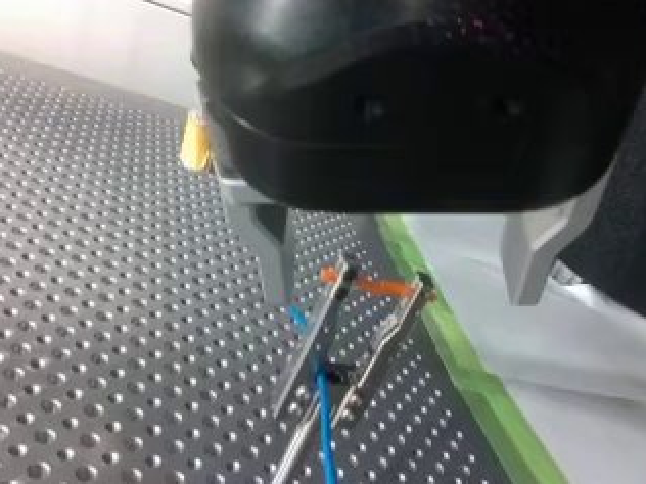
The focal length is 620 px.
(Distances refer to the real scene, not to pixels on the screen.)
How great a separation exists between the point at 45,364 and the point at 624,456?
414 millimetres

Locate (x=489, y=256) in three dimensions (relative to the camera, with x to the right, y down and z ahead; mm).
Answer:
(207, 18, 764)

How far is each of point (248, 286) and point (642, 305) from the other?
1.869 feet

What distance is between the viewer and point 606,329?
27.96 inches

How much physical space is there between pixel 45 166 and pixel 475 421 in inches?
15.62

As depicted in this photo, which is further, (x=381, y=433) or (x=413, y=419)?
(x=413, y=419)

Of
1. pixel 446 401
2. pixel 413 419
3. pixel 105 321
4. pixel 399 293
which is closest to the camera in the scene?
pixel 399 293

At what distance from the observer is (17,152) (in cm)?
53.1

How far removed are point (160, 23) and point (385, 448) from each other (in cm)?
71.0

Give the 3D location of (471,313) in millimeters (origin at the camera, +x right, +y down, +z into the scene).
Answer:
(143, 69, 593)

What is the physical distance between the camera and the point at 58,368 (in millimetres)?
338

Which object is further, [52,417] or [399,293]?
[52,417]

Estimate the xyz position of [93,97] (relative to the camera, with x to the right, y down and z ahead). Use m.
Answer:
(-0.252, -0.159, 0.704)

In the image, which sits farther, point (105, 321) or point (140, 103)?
point (140, 103)

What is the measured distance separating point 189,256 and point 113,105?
30.2 centimetres

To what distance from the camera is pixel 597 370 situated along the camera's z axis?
0.585 m

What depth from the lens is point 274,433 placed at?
352 mm

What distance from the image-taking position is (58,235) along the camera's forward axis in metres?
0.446

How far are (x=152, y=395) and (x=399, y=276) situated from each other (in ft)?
1.003

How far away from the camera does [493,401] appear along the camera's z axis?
18.29 inches

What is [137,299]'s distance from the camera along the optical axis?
416mm

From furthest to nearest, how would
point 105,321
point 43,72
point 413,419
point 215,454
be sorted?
point 43,72 > point 413,419 > point 105,321 > point 215,454

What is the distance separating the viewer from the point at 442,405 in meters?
0.435
